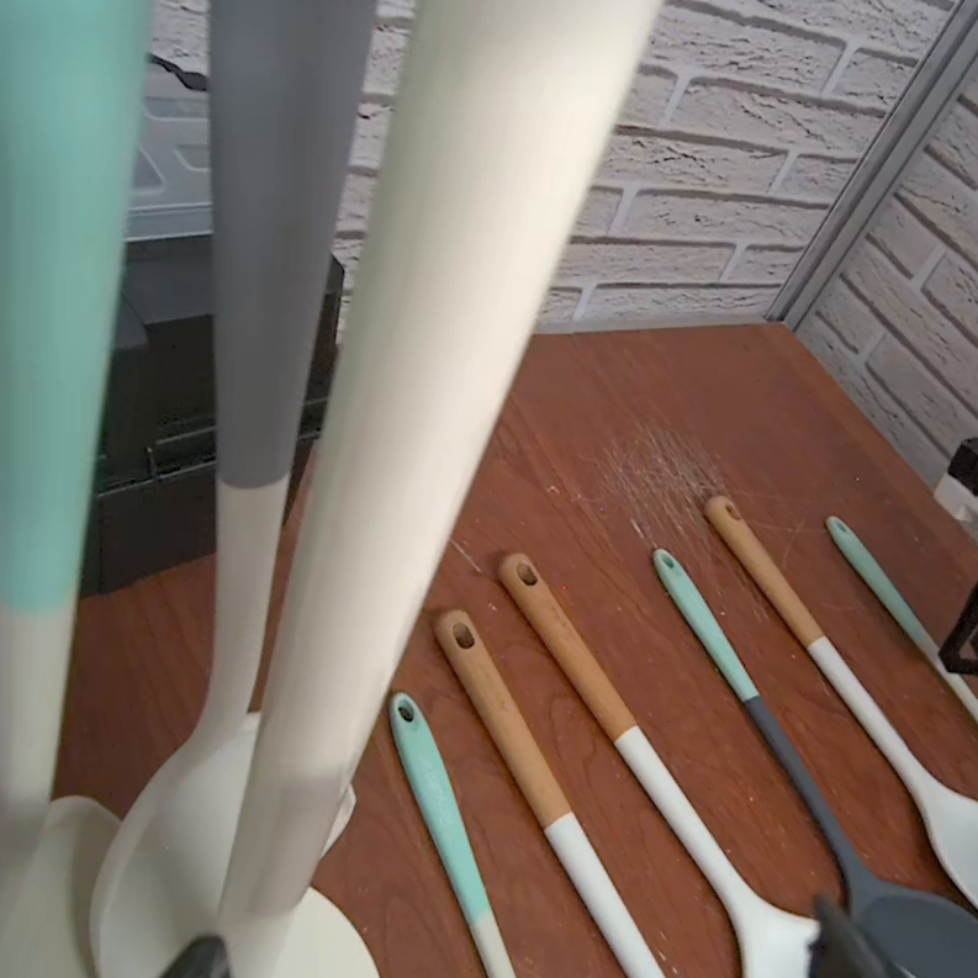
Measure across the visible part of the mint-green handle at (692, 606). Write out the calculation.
Real span ≈ 10.9 cm
Endpoints: (655, 550), (753, 697)
Span in the image = √((753 - 655)² + (697 - 550)²) = 177 px
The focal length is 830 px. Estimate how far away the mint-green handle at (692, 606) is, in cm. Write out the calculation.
Depth = focal length · real span / span in the image = 830 · 10.9 / 177 = 51.1 cm
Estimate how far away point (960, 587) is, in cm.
68.6
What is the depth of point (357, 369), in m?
0.083
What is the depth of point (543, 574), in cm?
53.3
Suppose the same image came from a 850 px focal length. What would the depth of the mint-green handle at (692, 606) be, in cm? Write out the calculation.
Depth = focal length · real span / span in the image = 850 · 10.9 / 177 = 52.3 cm
